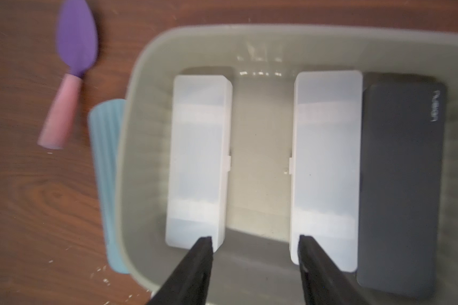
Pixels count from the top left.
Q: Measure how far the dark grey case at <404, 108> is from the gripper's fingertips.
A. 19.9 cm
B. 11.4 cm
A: A
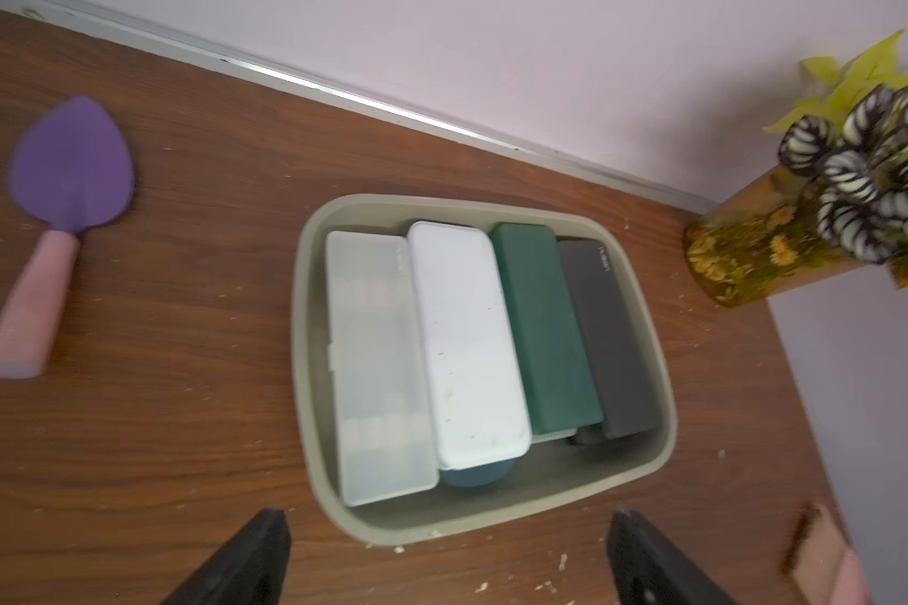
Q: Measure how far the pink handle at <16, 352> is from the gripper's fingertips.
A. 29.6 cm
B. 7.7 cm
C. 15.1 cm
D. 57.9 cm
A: A
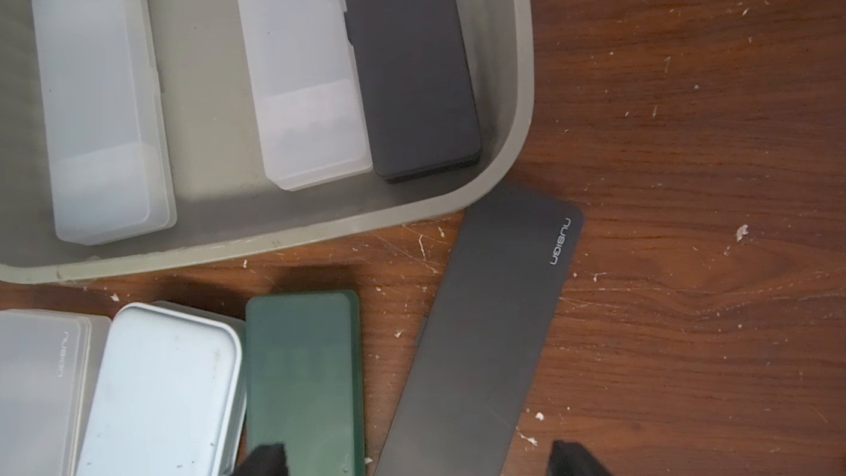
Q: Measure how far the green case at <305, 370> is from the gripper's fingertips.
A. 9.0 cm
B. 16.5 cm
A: B
